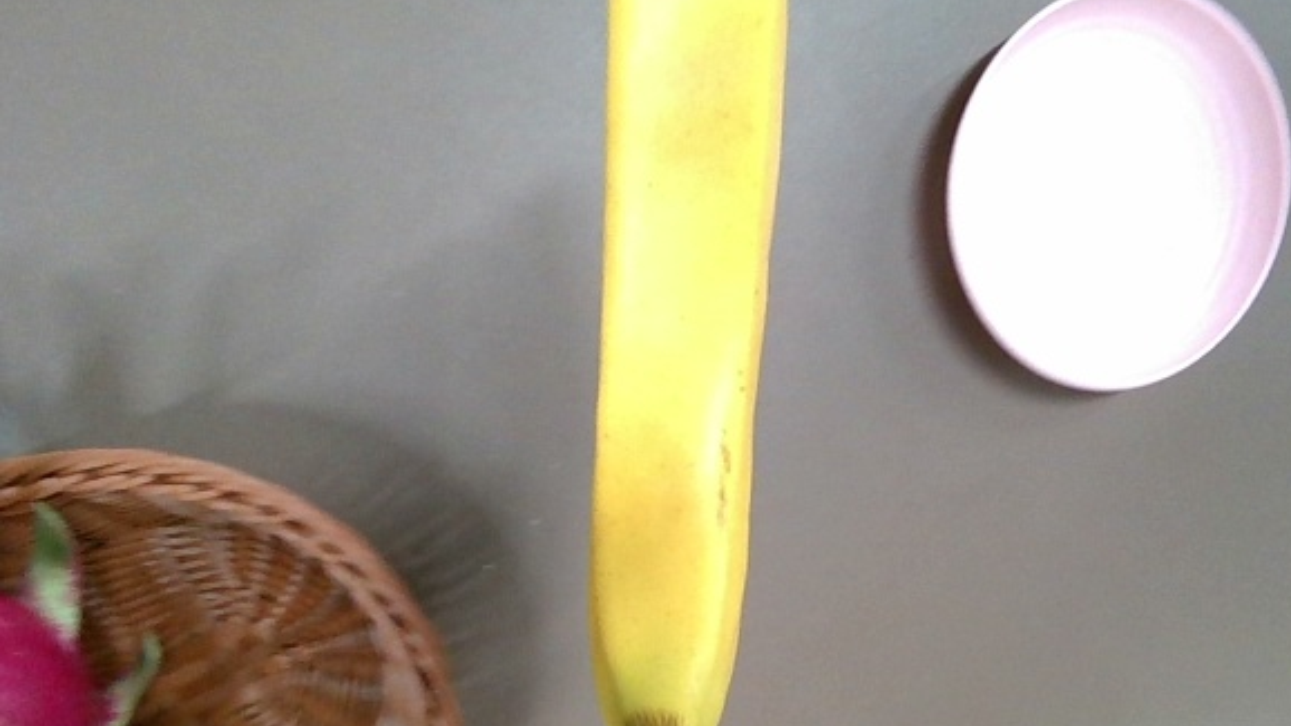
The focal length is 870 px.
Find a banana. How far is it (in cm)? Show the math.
Location: (697, 5)
Opposite edges: (596, 402), (754, 408)
Span in pixels = √((754 - 596)² + (408 - 402)²) = 158 px
True span ≈ 2.9 cm
Distance from the camera = focal length × true span / span in pixels = 870 × 2.9 / 158 = 16.0 cm
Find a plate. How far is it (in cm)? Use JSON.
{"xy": [1120, 168], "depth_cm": 44.8}
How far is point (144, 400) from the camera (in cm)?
36.8
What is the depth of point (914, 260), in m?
0.437
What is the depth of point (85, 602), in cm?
36.3
